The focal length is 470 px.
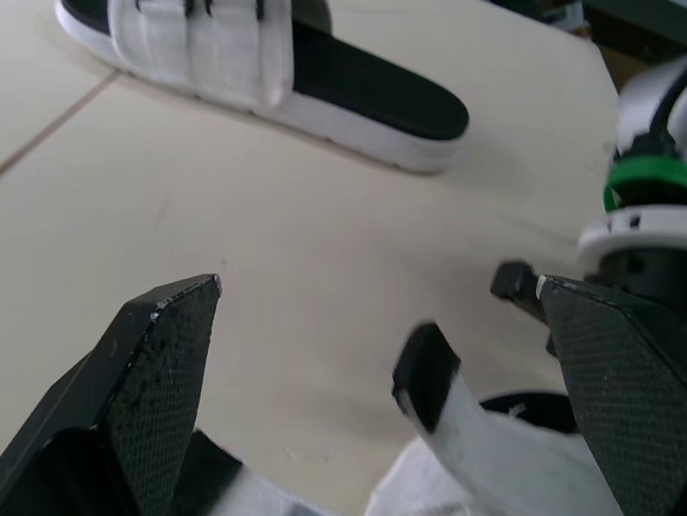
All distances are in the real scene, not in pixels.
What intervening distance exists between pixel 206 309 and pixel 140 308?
2.0 cm

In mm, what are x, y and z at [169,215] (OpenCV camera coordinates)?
(-83, -20, 221)

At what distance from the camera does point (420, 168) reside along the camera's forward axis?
29.4cm

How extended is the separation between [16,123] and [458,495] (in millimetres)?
258

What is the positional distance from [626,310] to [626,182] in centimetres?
10.7

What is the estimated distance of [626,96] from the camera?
0.597 ft

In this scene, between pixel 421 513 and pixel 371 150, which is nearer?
pixel 421 513

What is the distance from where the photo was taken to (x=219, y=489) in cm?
12.6

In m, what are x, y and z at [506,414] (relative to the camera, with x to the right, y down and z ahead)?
(0.061, 0.058, 0.176)

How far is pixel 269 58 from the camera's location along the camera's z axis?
26.2 centimetres

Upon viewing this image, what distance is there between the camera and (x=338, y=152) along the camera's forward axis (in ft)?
0.95

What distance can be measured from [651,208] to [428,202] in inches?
5.50

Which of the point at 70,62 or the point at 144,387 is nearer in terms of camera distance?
the point at 144,387

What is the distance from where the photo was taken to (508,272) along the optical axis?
0.521 ft

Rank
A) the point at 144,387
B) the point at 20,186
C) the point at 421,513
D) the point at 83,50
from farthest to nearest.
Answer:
the point at 83,50, the point at 20,186, the point at 421,513, the point at 144,387

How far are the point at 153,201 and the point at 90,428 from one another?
0.609 feet

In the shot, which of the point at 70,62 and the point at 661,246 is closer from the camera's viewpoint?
the point at 661,246

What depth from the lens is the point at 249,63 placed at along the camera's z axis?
0.26m

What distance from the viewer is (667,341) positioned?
0.220 ft

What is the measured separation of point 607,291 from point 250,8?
0.760ft

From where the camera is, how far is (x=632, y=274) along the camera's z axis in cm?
15.5

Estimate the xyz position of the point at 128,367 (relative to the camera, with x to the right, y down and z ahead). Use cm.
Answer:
(-2.9, 1.5, 6.2)

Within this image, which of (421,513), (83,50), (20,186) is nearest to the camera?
(421,513)
